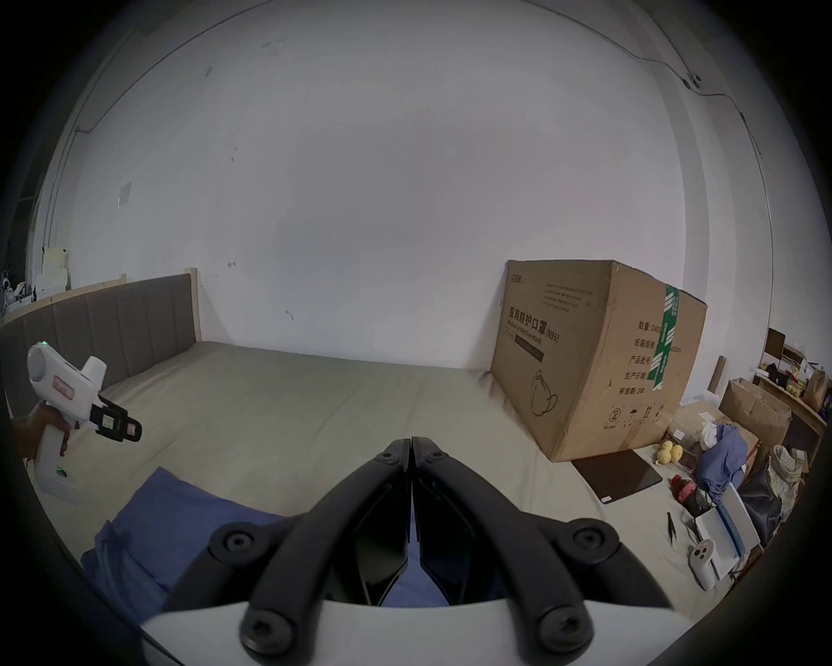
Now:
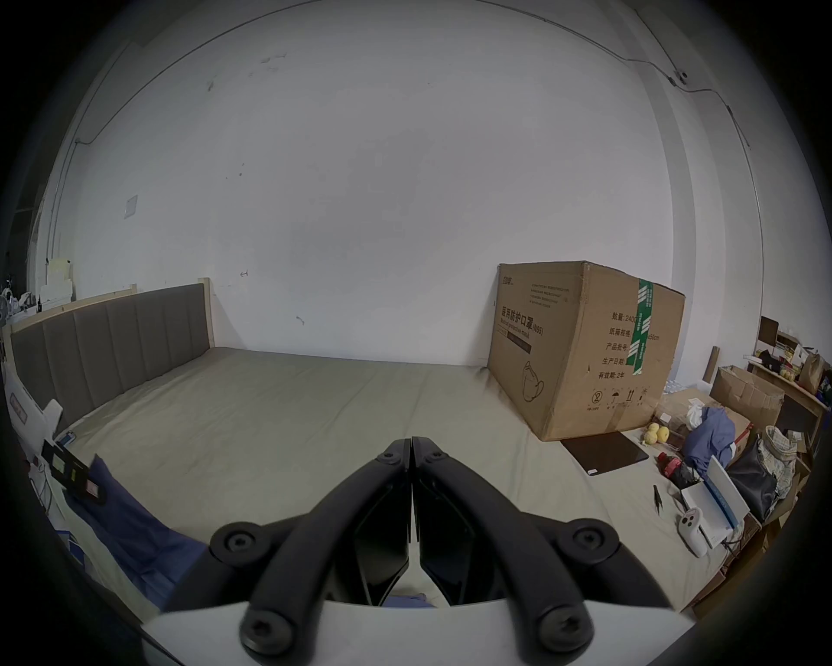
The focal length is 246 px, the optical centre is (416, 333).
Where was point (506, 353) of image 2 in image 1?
[513, 359]
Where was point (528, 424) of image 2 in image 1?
[536, 440]
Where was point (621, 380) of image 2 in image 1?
[641, 396]
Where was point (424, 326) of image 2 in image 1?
[424, 325]
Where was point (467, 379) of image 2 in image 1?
[469, 384]
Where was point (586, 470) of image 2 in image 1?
[600, 497]
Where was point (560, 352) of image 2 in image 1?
[580, 364]
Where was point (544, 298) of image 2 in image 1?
[561, 301]
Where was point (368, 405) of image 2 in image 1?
[358, 414]
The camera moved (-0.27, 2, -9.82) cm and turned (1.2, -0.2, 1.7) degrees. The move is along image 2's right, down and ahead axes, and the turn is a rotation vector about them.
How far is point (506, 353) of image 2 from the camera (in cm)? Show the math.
Same point in image 1: (513, 359)
Lens distortion: small
Corrected for the turn = (513, 359) rotated by (-1.2, 0.2, -1.7) degrees = (515, 361)
Shift in x = 515 − 506 = 9 px, too small to triangulate
Depth ≈ 95.4 cm
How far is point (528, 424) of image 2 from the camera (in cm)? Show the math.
Same point in image 1: (536, 440)
Lens distortion: too large to triangulate
Depth ≈ 69.8 cm
